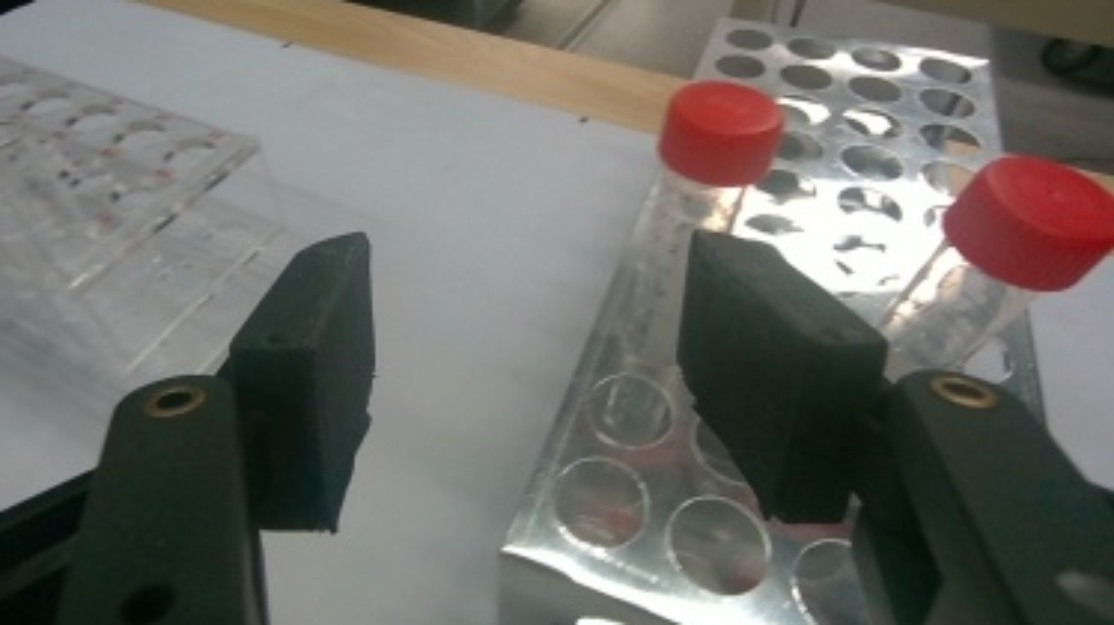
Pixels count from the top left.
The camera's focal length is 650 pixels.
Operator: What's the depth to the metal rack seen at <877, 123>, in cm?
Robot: 21.9 cm
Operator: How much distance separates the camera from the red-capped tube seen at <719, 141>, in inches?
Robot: 4.5 in
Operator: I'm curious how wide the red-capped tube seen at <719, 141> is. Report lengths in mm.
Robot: 20 mm
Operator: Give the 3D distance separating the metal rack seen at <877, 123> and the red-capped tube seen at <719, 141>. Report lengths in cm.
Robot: 14.4 cm
